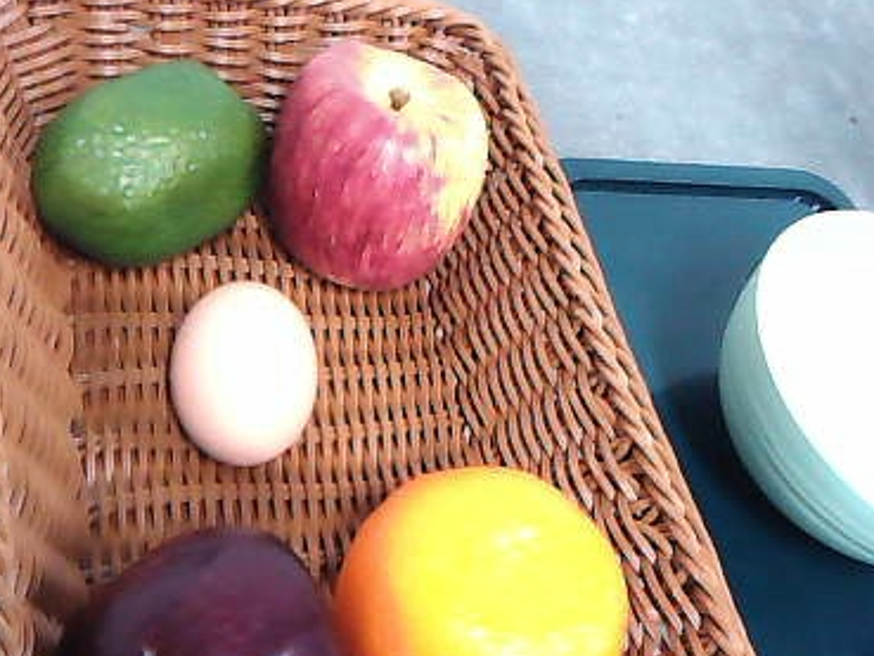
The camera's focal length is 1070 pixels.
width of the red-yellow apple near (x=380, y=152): 6.7 centimetres
